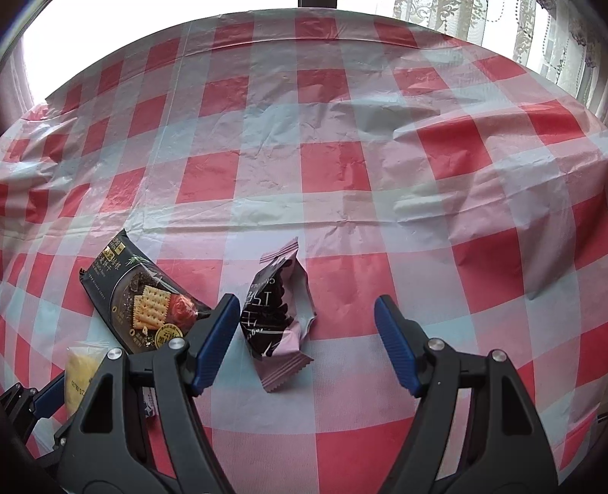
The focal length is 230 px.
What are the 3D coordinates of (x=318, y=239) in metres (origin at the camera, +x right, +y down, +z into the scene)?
(0.008, 0.003, 0.161)

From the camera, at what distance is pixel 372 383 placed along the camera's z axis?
106 millimetres

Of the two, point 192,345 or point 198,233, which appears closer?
point 192,345

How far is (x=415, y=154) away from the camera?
7.15 inches

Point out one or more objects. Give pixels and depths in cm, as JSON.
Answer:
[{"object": "cracker pack", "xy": [141, 300], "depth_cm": 11.5}]

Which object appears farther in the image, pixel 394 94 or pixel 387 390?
pixel 394 94

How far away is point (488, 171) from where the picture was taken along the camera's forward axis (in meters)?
0.14

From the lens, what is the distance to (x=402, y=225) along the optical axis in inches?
6.63

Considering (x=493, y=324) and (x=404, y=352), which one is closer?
(x=404, y=352)

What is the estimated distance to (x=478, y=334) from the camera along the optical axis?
118mm

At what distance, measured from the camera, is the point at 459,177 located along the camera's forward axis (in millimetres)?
159

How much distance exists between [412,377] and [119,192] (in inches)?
11.33

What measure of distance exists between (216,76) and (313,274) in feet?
0.85

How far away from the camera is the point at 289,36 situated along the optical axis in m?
0.22

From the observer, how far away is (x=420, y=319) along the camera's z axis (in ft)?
0.42

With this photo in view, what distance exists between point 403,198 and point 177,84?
297 millimetres

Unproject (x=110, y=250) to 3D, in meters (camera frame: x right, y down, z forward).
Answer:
(-0.155, 0.012, 0.135)

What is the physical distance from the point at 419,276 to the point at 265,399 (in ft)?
0.41
